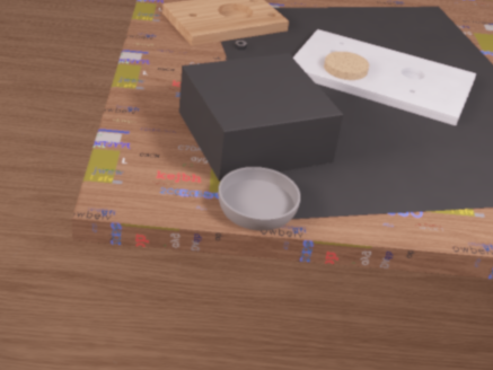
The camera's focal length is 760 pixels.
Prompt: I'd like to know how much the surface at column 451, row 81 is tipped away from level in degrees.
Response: 0

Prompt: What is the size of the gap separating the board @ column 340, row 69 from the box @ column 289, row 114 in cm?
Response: 5.5

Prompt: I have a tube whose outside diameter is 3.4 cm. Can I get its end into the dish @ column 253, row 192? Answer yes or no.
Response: Yes

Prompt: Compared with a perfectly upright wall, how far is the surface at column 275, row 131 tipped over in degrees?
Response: 0

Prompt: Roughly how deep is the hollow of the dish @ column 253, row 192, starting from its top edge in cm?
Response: 1.2

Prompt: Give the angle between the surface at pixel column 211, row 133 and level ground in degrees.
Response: 90

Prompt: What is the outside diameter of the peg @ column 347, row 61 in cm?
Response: 5.2

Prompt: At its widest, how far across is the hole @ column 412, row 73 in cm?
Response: 2.8

